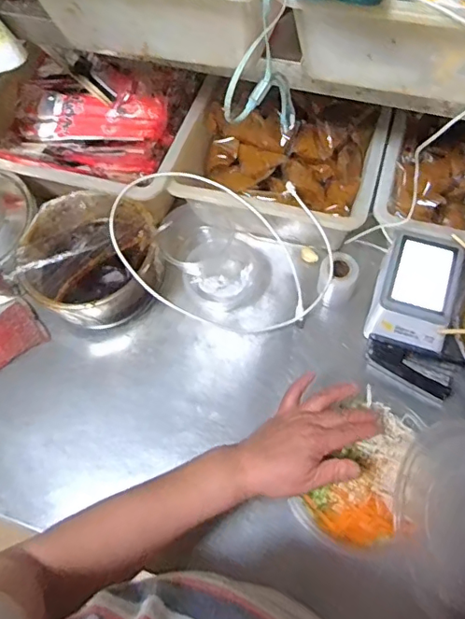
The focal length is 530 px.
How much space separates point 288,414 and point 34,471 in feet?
1.107

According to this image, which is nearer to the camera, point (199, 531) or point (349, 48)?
point (349, 48)

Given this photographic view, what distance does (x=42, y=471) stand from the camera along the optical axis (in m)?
0.706

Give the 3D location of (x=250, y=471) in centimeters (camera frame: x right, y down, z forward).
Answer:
(1.9, 14.8, 52.8)

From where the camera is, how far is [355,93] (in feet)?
1.793

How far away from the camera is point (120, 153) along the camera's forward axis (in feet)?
2.470

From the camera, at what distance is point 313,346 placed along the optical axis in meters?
0.722

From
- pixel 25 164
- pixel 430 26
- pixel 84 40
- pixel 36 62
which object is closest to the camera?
pixel 430 26

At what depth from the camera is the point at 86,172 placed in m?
0.733

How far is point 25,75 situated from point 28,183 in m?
0.208

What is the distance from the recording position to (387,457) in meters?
0.578

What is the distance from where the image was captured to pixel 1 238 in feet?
2.388

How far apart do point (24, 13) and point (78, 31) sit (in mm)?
133

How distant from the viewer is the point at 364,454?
0.581m

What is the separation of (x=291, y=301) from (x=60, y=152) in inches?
15.71

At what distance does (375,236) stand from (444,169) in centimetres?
14.1

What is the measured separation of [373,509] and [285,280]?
320 mm

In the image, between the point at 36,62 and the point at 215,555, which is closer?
the point at 215,555

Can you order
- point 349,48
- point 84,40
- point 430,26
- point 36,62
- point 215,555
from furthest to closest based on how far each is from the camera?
1. point 36,62
2. point 215,555
3. point 84,40
4. point 349,48
5. point 430,26

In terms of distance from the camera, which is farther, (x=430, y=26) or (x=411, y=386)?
(x=411, y=386)

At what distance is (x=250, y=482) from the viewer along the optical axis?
52.6 cm

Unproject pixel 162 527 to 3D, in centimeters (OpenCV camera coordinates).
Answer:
(-5.9, 18.6, 50.5)

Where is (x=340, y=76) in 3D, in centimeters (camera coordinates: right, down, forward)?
(10.8, -23.4, 49.8)
